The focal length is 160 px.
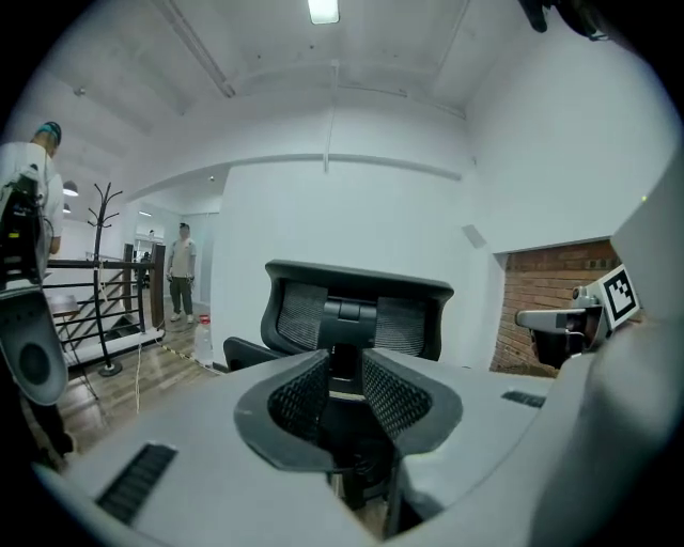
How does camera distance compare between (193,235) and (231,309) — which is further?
(193,235)

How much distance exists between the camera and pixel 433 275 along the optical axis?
123.7 centimetres

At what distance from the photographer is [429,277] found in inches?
48.70

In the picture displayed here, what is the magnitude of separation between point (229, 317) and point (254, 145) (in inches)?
67.48

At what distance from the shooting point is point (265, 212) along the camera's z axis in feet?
4.242

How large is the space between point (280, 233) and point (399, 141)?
1355mm

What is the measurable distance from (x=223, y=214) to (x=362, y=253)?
1.382m

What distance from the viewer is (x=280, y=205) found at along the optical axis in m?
1.285

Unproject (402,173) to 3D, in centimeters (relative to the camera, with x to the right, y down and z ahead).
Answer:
(51.9, -86.7, 123.6)

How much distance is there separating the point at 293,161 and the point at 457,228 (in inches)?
62.76

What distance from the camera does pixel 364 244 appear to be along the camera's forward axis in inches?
49.69

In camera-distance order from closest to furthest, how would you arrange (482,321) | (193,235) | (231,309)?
(482,321)
(231,309)
(193,235)

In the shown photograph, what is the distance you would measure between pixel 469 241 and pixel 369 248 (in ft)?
3.058

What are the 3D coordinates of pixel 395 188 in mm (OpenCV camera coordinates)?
(449, -713, 1241)

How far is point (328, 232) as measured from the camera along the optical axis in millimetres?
1272

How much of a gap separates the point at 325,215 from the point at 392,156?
31.27 inches

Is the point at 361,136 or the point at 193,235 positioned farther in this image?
the point at 193,235

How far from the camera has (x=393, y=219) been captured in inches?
49.14

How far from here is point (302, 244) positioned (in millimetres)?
1283

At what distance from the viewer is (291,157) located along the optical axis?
1.248 m

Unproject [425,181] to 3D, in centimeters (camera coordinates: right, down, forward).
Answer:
(73.5, -81.3, 122.8)

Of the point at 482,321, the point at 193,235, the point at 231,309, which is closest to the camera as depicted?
the point at 482,321
